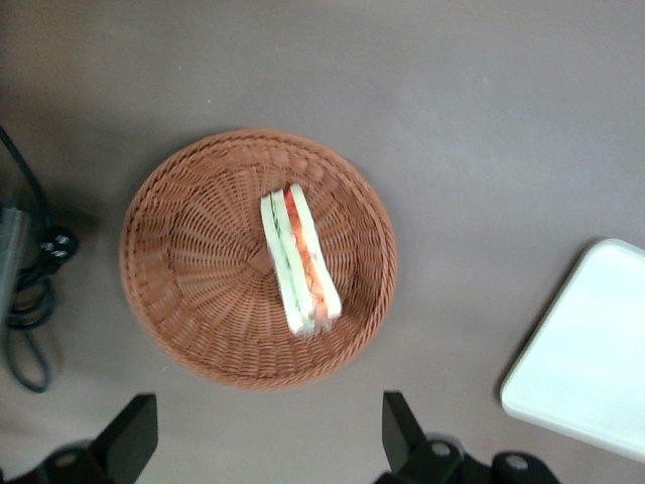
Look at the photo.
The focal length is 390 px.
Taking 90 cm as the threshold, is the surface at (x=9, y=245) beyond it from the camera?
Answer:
nope
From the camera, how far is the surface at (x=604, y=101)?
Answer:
43.6 cm
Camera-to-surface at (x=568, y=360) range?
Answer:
52.9 cm
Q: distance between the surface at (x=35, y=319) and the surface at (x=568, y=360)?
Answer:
68.8 cm
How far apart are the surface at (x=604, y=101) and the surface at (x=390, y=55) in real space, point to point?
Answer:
24.8 cm
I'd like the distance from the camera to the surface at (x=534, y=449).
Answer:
57.4 cm
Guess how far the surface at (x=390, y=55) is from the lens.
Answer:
41.1 cm
